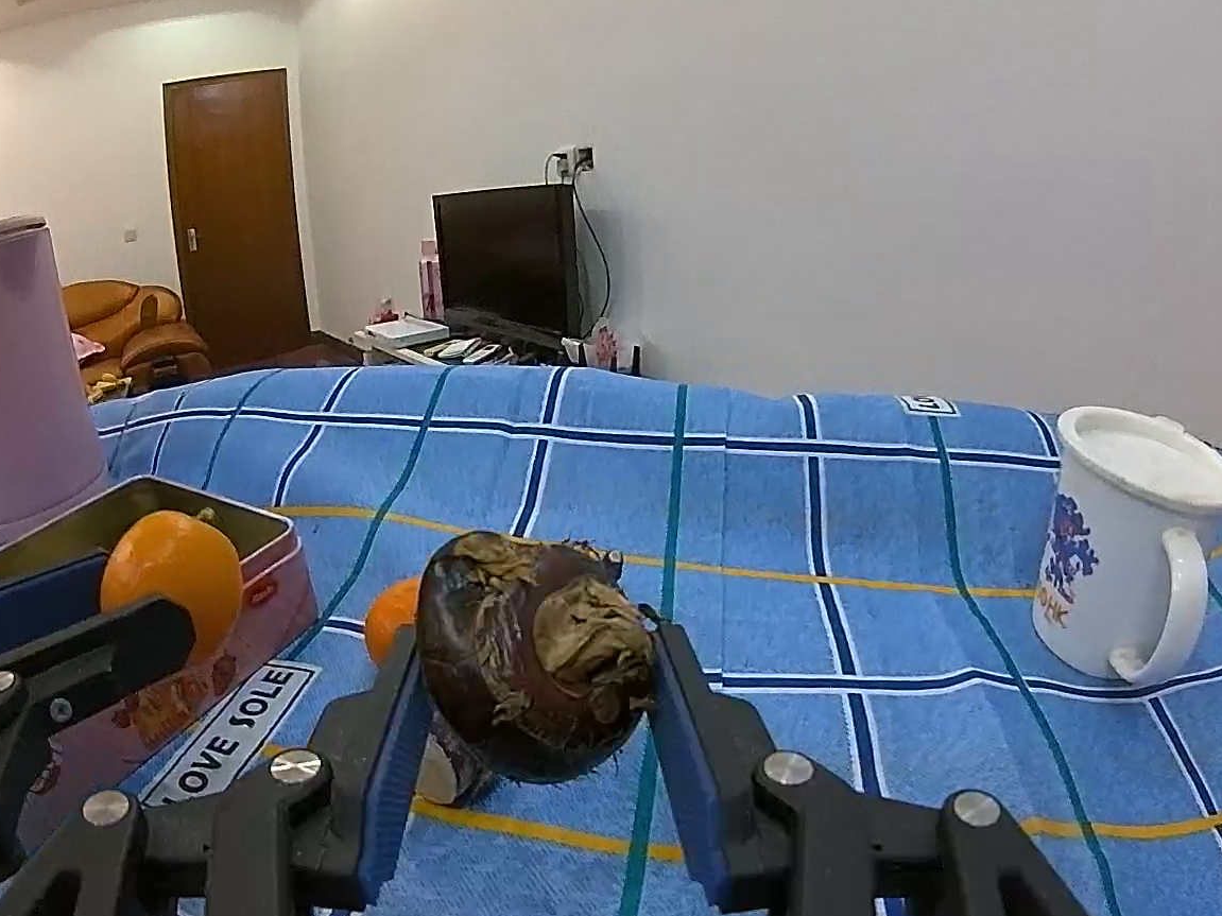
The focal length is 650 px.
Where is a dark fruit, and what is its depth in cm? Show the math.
Location: (536, 655)
Opposite edges: (417, 644), (651, 676)
Apparent span = √((651 - 417)² + (676 - 644)²) = 236 px
Real span ≈ 3.8 cm
Distance from the camera = focal length · real span / apparent span = 650 · 3.8 / 236 = 10.5 cm
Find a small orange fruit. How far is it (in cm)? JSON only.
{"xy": [170, 555], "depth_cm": 13.2}
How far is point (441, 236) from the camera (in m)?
2.240
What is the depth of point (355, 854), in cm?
6.6
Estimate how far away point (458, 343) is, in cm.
218.0
